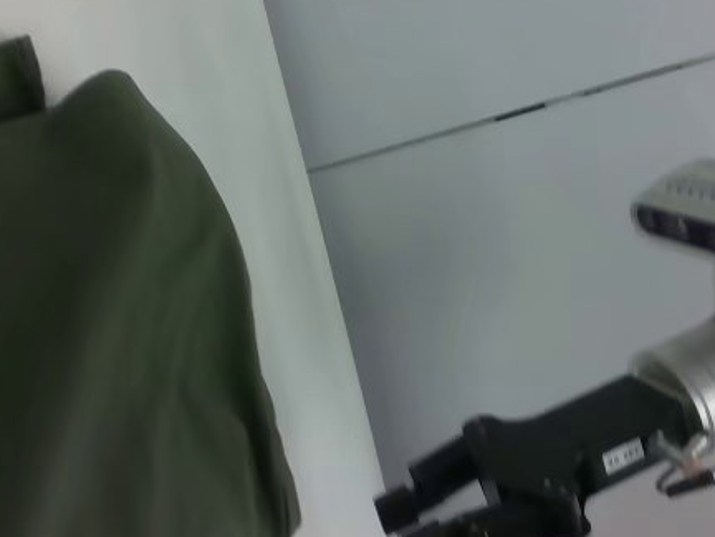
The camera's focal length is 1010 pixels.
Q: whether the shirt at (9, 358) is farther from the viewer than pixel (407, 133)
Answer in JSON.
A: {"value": false}
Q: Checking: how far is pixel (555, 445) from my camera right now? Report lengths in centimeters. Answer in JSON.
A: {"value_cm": 49.6}
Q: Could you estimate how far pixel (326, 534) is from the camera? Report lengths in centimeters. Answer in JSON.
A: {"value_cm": 67.6}
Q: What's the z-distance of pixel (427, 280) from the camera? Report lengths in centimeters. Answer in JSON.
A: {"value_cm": 84.6}
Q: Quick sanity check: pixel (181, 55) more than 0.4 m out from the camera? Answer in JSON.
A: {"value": true}
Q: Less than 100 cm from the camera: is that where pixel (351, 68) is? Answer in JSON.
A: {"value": true}
